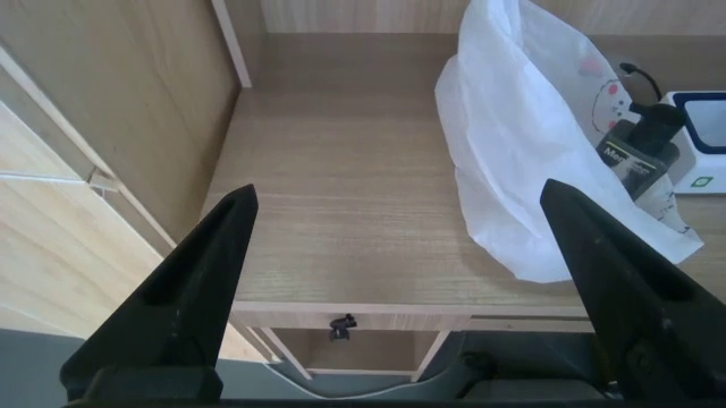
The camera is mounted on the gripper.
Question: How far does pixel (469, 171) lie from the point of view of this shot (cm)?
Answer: About 41.4 centimetres from the camera.

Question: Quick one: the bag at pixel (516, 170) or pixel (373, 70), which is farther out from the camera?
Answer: Pixel (373, 70) is deeper.

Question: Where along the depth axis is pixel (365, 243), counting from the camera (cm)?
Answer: Pixel (365, 243) sits about 40.6 centimetres away.

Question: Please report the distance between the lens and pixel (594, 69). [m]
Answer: I'd estimate 0.449 metres.

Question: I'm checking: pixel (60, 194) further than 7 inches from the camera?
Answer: Yes.

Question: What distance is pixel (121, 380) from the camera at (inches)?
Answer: It's about 2.6 inches away.

